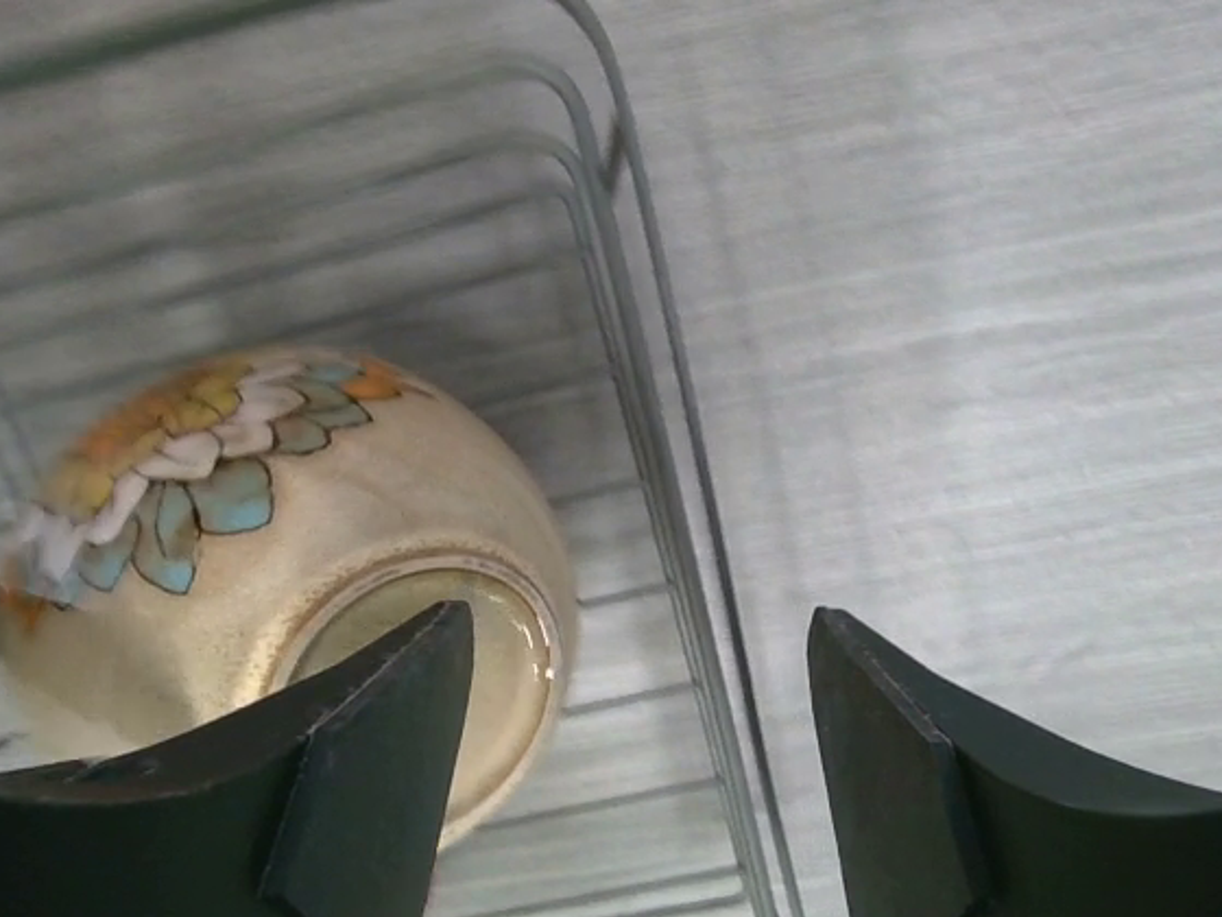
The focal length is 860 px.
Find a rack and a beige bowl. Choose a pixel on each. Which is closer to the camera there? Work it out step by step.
Rack: pixel (411, 184), depth ≈ 22.9 cm
Beige bowl: pixel (280, 503), depth ≈ 13.6 cm
Depths: 13.6 < 22.9
Closer to the camera: beige bowl
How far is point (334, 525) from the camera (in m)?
0.136
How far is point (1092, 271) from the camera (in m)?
0.228
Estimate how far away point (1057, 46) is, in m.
0.214
